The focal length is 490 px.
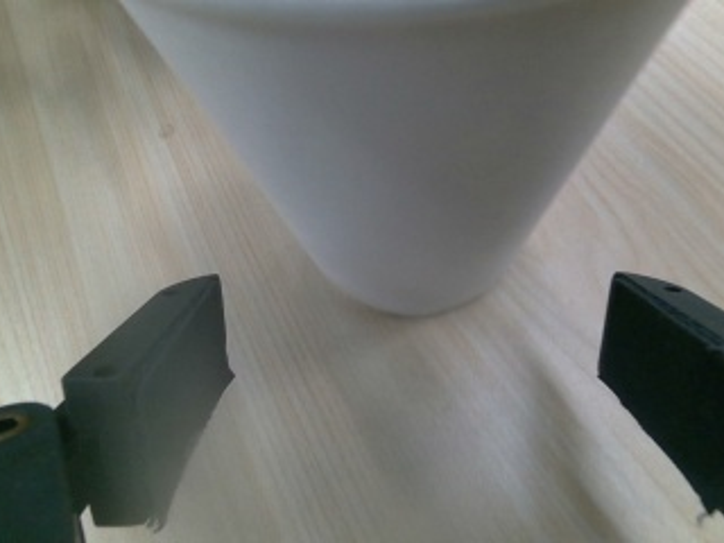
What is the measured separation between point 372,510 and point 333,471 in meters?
0.01

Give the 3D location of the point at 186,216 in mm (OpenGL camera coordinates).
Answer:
(-57, 18, -162)

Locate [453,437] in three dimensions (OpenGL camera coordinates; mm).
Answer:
(23, -42, -124)

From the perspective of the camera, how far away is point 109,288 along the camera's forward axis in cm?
15.3

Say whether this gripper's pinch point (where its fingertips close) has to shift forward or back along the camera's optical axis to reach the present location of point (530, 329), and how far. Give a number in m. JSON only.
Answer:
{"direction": "forward", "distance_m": 0.022}

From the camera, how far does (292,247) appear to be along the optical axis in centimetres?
15.3

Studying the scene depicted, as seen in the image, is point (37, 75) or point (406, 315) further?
point (37, 75)

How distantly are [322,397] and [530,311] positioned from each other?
62 millimetres

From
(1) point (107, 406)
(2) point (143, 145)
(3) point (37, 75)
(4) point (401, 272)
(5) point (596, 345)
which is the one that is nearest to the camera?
(1) point (107, 406)

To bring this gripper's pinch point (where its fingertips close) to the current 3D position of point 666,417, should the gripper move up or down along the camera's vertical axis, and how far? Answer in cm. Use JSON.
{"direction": "down", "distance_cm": 1.7}

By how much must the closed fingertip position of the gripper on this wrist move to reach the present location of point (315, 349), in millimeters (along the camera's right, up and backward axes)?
(-24, -15, -26)

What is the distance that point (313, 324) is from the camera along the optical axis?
0.14 m

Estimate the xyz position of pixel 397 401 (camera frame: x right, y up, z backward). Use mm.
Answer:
(9, -34, -130)

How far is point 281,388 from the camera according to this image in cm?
13.4

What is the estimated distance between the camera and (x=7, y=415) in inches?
2.46

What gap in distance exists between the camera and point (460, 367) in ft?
0.43

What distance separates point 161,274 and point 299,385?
2.26 inches

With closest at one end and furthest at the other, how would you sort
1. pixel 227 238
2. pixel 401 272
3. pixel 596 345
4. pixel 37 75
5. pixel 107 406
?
pixel 107 406 → pixel 401 272 → pixel 596 345 → pixel 227 238 → pixel 37 75

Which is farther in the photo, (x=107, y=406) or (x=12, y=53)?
(x=12, y=53)

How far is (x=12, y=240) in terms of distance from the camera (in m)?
0.17

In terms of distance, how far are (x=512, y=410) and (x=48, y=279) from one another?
0.476ft

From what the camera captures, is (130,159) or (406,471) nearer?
(406,471)

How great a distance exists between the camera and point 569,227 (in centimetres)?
14.7

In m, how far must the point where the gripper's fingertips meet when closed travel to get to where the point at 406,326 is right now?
0.03

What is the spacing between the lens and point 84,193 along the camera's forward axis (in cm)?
17.1
